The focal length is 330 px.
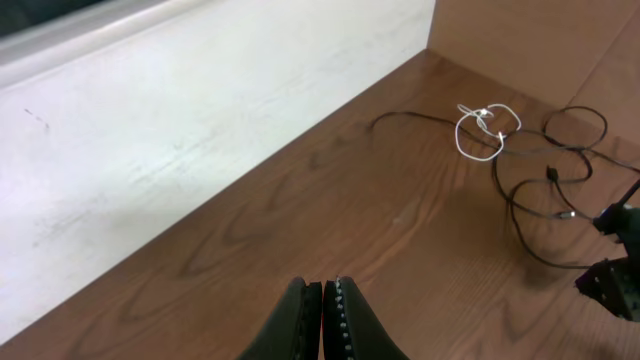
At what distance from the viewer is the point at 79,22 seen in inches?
15.16

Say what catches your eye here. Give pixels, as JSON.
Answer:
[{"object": "cables", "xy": [529, 171]}, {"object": "white cable", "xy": [465, 135]}]

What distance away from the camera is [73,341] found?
52.2cm

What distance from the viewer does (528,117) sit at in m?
0.79

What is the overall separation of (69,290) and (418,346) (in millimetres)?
593

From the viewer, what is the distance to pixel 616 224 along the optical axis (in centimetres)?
40.2

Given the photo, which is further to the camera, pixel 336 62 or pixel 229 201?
pixel 336 62

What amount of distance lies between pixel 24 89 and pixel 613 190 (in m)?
0.98

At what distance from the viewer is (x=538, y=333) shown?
506 mm

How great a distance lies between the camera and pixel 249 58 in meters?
0.55

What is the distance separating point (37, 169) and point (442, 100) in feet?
2.71

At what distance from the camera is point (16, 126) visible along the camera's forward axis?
1.219 feet

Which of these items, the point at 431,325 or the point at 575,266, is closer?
the point at 431,325

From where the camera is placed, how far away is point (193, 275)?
582 mm

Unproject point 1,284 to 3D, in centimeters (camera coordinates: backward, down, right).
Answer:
(-46.5, 15.0, -46.3)

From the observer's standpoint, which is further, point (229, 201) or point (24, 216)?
point (229, 201)

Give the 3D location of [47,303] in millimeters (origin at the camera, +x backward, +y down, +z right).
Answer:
(-539, 206, -461)

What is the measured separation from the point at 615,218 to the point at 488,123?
0.42 metres
